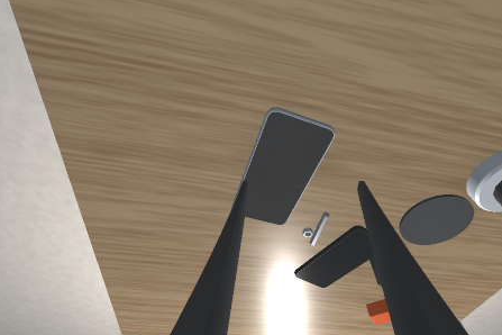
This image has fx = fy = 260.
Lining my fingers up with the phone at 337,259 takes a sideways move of 6.8 cm right.
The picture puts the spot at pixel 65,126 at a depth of 26.6 cm.
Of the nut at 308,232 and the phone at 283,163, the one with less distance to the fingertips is the phone.
